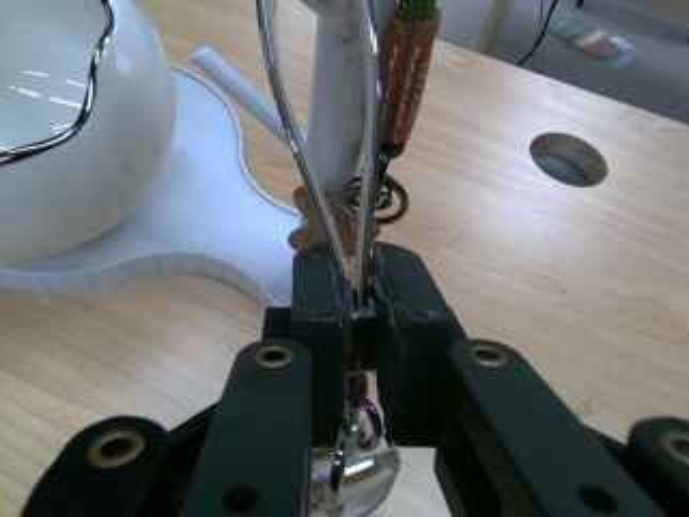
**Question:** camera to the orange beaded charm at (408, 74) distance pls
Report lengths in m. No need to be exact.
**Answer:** 0.12 m

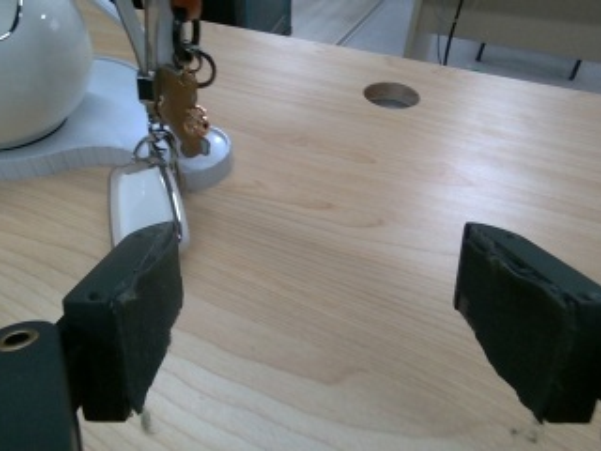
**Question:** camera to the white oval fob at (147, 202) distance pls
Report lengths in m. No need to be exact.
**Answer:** 0.22 m

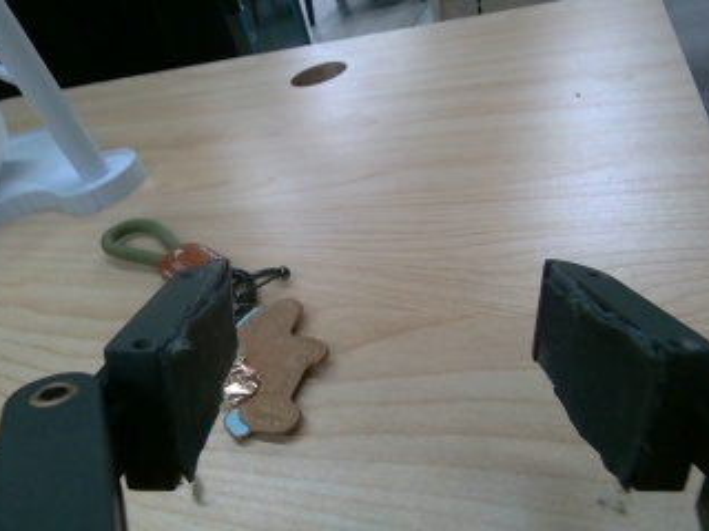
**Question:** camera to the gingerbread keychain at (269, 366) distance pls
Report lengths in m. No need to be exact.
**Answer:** 0.17 m

